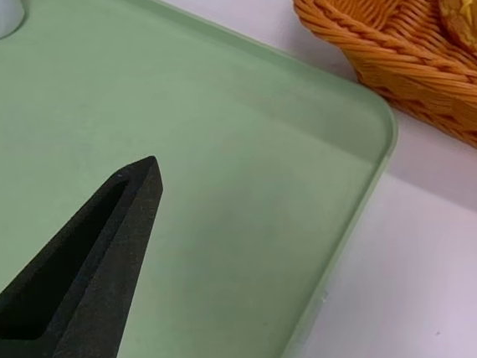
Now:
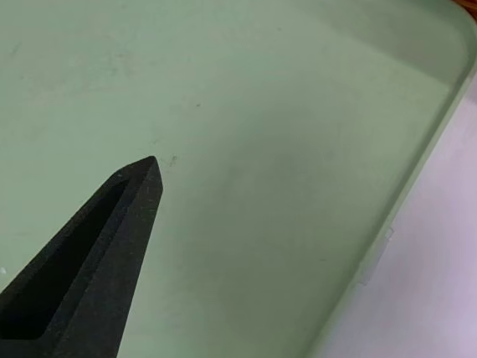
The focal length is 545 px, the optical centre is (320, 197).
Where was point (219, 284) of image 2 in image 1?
[173, 352]
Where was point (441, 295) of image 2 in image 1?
[371, 349]
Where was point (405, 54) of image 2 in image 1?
[332, 137]
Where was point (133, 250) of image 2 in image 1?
on the gripper
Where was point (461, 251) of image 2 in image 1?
[387, 309]
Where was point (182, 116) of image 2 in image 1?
hidden
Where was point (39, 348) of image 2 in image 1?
on the gripper
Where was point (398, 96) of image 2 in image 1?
[328, 175]
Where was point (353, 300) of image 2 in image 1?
out of view
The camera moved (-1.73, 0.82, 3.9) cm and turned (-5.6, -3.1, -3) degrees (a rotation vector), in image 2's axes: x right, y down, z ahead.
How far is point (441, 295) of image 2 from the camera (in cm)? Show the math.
Match in image 1: (371, 349)
Lens distortion: small
With the camera's turn undone = (371, 349) rotated by (5.6, 3.1, 3) degrees = (393, 297)
Shift in x = 393 - 441 = -48 px
Pixels from centre = 393 - 320 = 73 px
Depth = (focal length * move right - pixels from centre * move ahead) / shift = (545 * (-1.73) - 73 * 3.9) / (-48) = (-942.85 - 284.7) / (-48) = -1227.55 / (-48) = 25.6 cm
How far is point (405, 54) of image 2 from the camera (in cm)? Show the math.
Match in image 1: (332, 137)
Lens distortion: small
With the camera's turn undone = (332, 137) rotated by (5.6, 3.1, 3) degrees = (367, 84)
Shift in x = 367 - 405 = -38 px
Pixels from centre = 367 - 320 = 47 px
Depth = (focal length * move right - pixels from centre * move ahead) / shift = (545 * (-1.73) - 47 * 3.9) / (-38) = (-942.85 - 183.3) / (-38) = -1126.15 / (-38) = 29.6 cm
